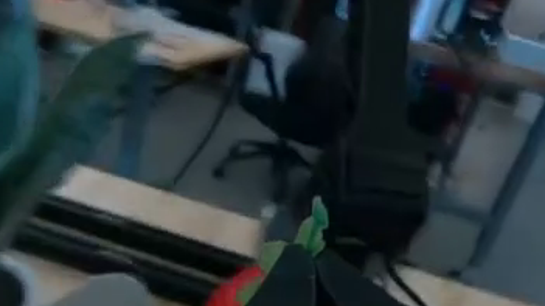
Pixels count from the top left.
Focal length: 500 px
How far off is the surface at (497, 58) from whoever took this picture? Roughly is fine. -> Its depth is about 202 centimetres.
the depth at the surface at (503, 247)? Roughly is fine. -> Looks like 293 centimetres.
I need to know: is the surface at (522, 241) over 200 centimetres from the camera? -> yes
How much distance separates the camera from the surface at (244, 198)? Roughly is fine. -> Close to 283 centimetres.
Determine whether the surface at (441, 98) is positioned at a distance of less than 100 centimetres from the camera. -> no
